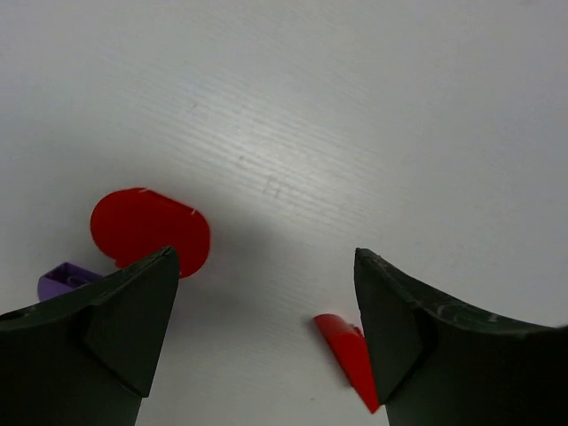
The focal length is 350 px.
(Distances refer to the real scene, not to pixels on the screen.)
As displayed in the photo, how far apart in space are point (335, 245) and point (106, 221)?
143 mm

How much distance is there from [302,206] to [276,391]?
0.432ft

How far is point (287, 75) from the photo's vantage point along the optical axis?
222mm

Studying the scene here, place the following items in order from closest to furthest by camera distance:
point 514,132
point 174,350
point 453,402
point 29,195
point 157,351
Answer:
point 453,402
point 157,351
point 29,195
point 174,350
point 514,132

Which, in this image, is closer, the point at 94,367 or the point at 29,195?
the point at 94,367

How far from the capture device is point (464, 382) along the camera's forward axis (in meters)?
0.062

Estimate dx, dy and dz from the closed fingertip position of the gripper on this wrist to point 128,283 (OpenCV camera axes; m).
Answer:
(-0.038, 0.003, -0.048)

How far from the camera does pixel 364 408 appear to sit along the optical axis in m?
0.258

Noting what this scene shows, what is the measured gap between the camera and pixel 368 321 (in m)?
0.124

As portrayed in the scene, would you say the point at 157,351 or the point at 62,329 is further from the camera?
the point at 157,351

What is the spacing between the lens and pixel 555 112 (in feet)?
0.859

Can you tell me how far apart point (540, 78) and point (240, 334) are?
0.287 metres

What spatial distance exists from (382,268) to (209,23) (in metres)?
0.181

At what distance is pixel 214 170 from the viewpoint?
0.220 metres

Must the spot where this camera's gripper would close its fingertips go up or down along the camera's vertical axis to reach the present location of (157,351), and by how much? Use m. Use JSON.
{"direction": "down", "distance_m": 0.033}

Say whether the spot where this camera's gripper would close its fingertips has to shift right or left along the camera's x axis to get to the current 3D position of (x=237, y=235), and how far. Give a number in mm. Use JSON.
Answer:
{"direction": "left", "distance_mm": 21}

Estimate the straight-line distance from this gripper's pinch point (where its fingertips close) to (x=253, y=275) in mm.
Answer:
86

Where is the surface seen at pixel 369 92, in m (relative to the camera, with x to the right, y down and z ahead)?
(0.062, -0.083, 0.233)

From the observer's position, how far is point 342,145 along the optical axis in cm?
23.3

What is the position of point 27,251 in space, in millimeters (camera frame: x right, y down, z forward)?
(-149, 21, 204)

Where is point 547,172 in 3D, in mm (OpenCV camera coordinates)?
(209, -34, 267)

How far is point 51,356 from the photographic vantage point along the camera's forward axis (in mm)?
67

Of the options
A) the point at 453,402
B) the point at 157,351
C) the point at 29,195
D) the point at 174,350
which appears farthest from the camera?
the point at 174,350

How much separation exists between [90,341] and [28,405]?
0.056 ft

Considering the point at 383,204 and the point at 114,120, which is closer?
the point at 114,120

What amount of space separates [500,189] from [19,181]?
0.324 meters

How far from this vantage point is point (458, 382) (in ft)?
0.208
